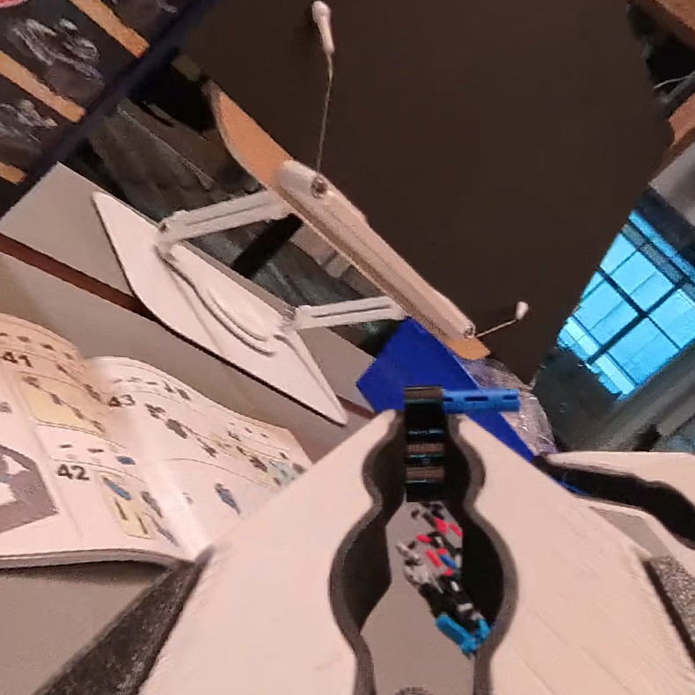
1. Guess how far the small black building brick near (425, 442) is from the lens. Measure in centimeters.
13.7 cm
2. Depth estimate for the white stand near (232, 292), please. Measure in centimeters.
63.5 cm
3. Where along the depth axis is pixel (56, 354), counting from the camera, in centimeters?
33.7 cm
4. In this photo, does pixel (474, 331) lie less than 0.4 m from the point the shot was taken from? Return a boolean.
False
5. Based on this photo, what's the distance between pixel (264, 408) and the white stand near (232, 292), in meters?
0.152 m
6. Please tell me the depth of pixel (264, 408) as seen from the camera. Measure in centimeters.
51.6 cm
